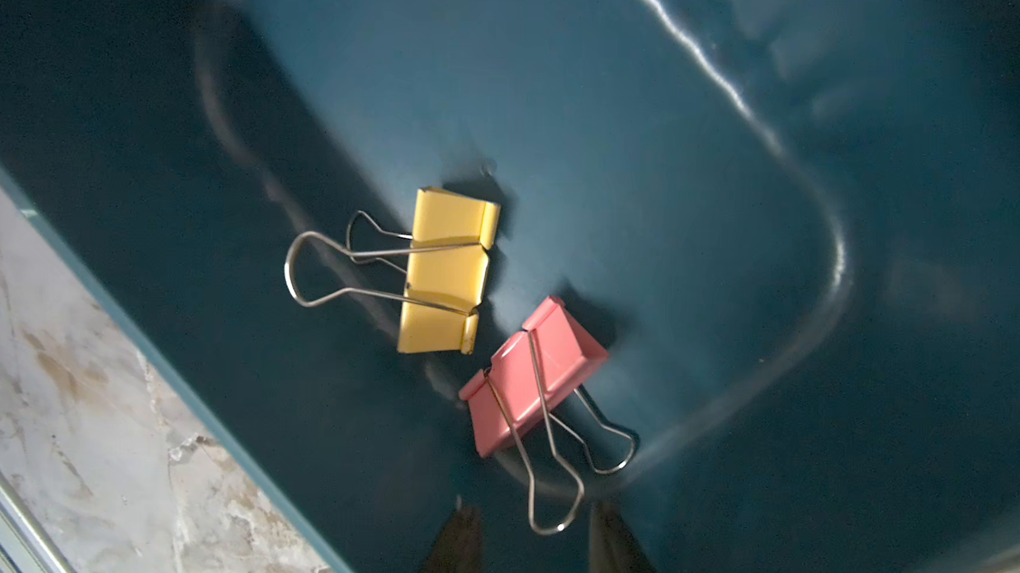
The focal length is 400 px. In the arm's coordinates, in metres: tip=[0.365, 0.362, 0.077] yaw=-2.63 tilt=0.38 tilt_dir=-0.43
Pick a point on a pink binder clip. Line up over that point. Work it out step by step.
Pink binder clip: at (550, 357)
Going straight down, the gripper lands at: (572, 420)
Error right in the image ≈ -0.005 m
Error up in the image ≈ 0.028 m
Image right, in the arm's axes = (cos(yaw), sin(yaw)) = (cos(-2.63), sin(-2.63)) = (-0.872, -0.490)
Image up, in the arm's axes = (-sin(yaw), cos(yaw)) = (0.490, -0.872)
Move = error right · image right + error up · image up = -0.005 · (-0.872, -0.490) + 0.028 · (0.490, -0.872) = (0.018, -0.022) m
Target = tip + move = (0.365, 0.362) + (0.018, -0.022) = (0.383, 0.340) m
Distance to move = √(0.018² + (-0.022)²) = 0.028 m
Lined up before the move (within 0.02 m)? 0.028 ≥ 0.02, so no
